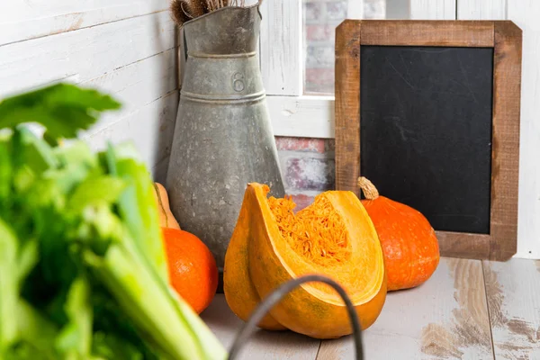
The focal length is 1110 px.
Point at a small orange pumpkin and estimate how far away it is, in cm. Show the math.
Location: (401, 238)
Endpoints: (364, 177), (424, 282)
Size in the image = √((424 - 364)² + (282 - 177)²) = 121 px
Real size ≈ 17.7 cm
Depth = focal length · real size / size in the image = 1110 · 17.7 / 121 = 162.4 cm
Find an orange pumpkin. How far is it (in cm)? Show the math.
Location: (302, 254)
Endpoints: (230, 241), (385, 284)
Size in the image = √((385 - 230)² + (284 - 241)²) = 161 px
Real size ≈ 21.7 cm
Depth = focal length · real size / size in the image = 1110 · 21.7 / 161 = 149.6 cm
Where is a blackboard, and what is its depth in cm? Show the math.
Location: (436, 124)
Endpoints: (387, 22), (497, 259)
Size in the image = √((497 - 387)² + (259 - 22)²) = 261 px
Real size ≈ 41.6 cm
Depth = focal length · real size / size in the image = 1110 · 41.6 / 261 = 176.9 cm
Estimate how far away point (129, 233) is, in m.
0.82
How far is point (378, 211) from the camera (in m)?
1.66
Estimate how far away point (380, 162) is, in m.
1.80
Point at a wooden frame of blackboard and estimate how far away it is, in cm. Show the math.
Location: (500, 115)
Endpoints: (382, 20), (515, 252)
Size in the image = √((515 - 382)² + (252 - 20)²) = 267 px
Real size ≈ 42.3 cm
Depth = focal length · real size / size in the image = 1110 · 42.3 / 267 = 175.9 cm
